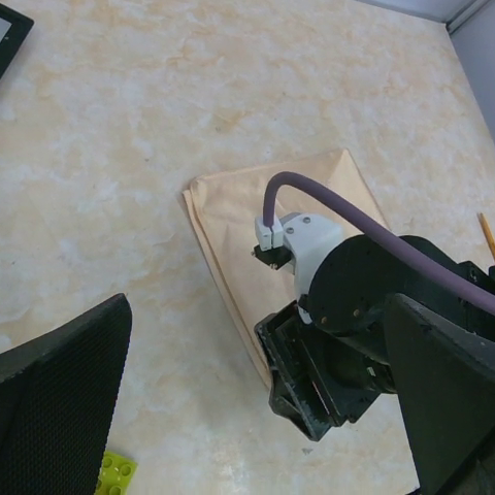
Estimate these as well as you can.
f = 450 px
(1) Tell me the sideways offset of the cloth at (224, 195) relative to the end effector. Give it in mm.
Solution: left by 38
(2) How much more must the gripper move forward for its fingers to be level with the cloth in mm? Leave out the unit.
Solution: 279
